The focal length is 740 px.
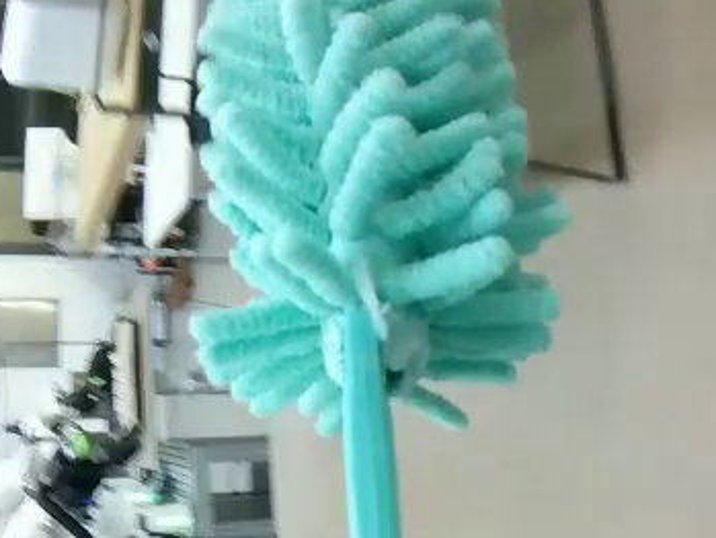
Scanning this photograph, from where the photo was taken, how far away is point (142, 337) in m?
2.307

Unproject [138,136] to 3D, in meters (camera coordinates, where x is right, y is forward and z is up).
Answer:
(-0.123, 0.404, 0.077)

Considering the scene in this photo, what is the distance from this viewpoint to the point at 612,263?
1.717 ft

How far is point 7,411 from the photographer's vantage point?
527.2 cm

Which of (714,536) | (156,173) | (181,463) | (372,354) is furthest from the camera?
(181,463)

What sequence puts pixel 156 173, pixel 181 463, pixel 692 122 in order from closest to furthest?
pixel 692 122 → pixel 156 173 → pixel 181 463

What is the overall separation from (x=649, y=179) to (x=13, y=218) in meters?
5.856

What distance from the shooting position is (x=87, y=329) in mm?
5601

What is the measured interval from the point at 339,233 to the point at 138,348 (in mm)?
2298

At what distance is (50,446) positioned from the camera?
3.256 ft

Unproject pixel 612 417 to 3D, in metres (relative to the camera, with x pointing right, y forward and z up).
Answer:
(0.187, 0.512, -0.106)

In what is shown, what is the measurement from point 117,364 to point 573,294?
82.48 inches

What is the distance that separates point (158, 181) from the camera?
2.130 metres

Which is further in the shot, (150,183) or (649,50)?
(150,183)

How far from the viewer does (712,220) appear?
440mm

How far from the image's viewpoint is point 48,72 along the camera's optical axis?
40.0 centimetres

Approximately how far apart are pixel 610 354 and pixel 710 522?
5.78 inches

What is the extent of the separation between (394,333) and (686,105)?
395 mm

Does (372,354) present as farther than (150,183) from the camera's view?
No

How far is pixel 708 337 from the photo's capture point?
0.437 m

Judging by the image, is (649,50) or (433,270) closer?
(433,270)

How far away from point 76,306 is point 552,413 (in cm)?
556.8

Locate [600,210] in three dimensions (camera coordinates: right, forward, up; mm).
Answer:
(181, 535, 47)
